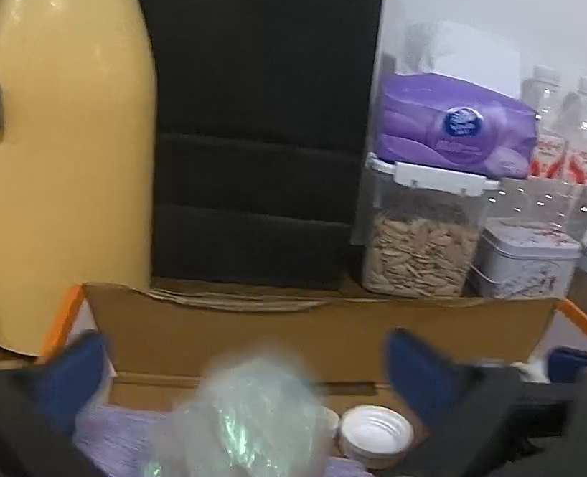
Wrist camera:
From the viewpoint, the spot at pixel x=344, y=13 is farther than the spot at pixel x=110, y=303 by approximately 4.0 inches.
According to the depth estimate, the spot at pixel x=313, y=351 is 13.1 inches from the camera.
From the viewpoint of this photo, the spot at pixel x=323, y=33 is 15.9 inches away.
